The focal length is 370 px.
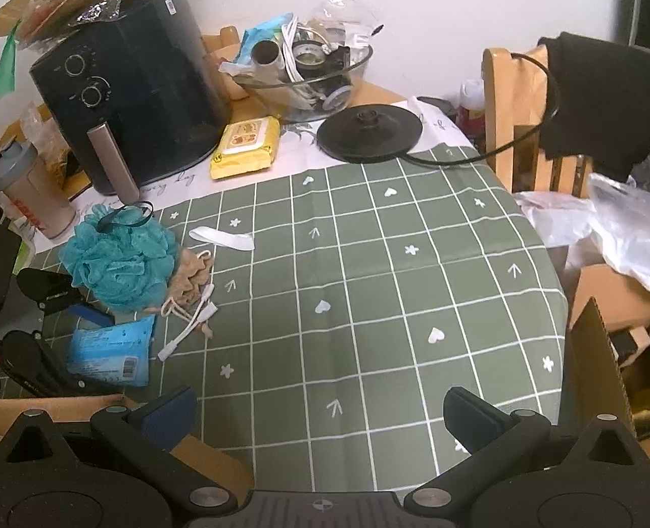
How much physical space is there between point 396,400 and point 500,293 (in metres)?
0.143

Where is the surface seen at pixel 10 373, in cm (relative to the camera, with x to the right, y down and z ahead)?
(-27.7, 8.8, 23.7)

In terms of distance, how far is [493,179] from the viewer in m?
0.435

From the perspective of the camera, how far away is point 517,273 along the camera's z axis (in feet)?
1.117

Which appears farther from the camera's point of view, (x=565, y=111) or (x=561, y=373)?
(x=565, y=111)

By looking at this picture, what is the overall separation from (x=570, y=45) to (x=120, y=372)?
66.2cm

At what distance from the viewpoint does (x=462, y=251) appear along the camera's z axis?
368 millimetres

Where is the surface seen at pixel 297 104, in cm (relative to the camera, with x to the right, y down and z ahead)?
(-4.0, -24.3, 54.0)

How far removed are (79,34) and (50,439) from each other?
0.518 meters

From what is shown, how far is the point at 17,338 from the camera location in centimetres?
25.6

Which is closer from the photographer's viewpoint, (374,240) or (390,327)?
(390,327)

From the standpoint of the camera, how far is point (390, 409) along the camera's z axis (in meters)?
0.284

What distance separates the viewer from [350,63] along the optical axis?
19.72 inches

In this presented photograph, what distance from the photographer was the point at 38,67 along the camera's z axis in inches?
14.60

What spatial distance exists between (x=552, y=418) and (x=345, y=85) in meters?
0.500

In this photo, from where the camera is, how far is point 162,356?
0.349 meters

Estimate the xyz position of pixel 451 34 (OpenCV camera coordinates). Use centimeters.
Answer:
(28.5, -52.9, 71.6)

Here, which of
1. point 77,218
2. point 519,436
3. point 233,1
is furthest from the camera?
point 233,1

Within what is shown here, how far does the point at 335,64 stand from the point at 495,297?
0.382 m

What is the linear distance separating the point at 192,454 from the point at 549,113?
0.548 metres

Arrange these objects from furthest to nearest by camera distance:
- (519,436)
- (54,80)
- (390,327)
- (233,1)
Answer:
(233,1) → (54,80) → (390,327) → (519,436)

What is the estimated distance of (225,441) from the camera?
28.8 cm

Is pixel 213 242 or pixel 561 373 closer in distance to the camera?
pixel 561 373
